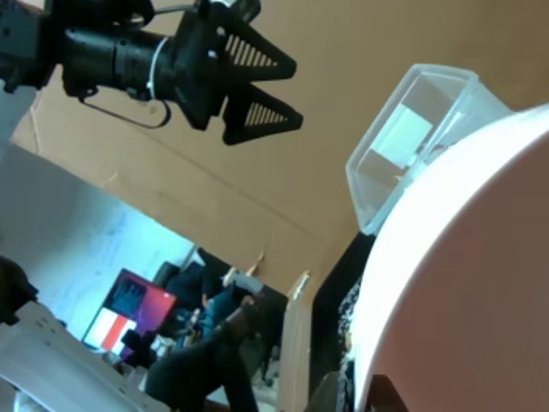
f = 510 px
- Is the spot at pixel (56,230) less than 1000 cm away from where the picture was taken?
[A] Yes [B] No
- [A]
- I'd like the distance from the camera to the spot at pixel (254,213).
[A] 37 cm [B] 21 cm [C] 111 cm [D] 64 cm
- [C]
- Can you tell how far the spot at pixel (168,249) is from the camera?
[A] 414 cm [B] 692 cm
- [A]
